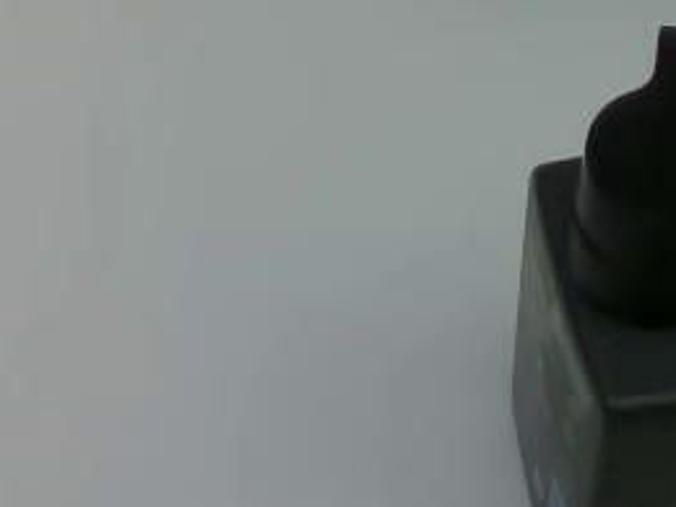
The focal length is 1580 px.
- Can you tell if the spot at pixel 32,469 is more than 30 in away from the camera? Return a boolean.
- False
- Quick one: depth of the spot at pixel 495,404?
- It's 16.4 in away.
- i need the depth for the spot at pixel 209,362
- 16.8 in or so.
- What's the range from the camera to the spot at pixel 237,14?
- Somewhere near 19.4 in.
